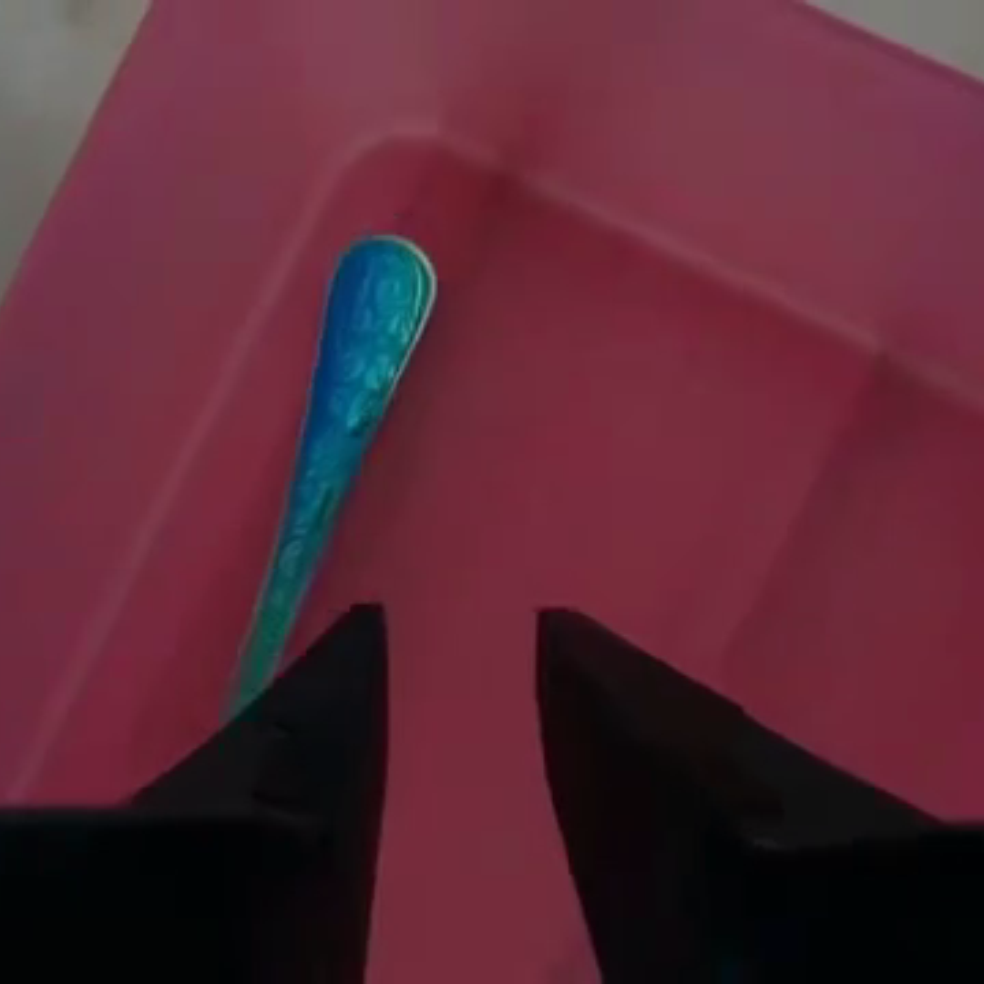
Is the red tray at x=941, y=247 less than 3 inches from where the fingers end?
no
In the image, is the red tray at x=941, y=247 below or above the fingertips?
above
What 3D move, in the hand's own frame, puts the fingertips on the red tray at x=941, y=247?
right by 3.6 inches, then up by 1.7 inches, then forward by 3.0 inches
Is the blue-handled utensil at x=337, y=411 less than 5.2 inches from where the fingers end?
yes
